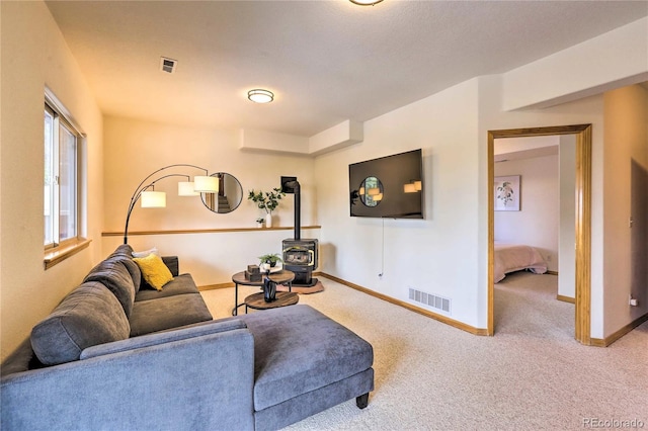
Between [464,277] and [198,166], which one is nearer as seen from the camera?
[464,277]

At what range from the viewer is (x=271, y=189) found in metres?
5.51

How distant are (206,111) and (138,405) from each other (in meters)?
3.66

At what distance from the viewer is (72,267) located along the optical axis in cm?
249

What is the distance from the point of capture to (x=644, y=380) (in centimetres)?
220

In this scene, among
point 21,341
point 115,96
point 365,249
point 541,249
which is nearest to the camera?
point 21,341

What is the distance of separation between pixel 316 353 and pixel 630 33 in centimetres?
311

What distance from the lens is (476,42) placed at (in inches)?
93.4

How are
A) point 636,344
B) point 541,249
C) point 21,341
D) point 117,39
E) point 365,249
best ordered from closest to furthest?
point 21,341 < point 117,39 < point 636,344 < point 365,249 < point 541,249

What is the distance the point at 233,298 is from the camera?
14.0 ft

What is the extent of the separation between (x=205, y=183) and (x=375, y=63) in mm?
2328

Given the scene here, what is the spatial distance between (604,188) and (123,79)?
4821 mm

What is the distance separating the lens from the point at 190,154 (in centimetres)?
484

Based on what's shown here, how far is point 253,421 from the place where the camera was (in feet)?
4.86

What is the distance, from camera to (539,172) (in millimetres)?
6207

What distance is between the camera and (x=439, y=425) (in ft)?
5.80

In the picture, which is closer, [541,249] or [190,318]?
[190,318]

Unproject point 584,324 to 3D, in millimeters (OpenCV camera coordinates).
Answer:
(2463, 1028, 2787)

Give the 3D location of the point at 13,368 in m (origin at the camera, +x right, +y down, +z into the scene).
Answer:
(-1.22, 0.60, 1.16)

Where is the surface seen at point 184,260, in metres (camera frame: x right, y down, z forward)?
(-2.21, 0.71, 4.68)

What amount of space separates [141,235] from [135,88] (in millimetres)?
2134

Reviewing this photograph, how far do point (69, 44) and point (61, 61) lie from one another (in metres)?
0.25

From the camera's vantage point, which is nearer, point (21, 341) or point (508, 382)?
point (21, 341)
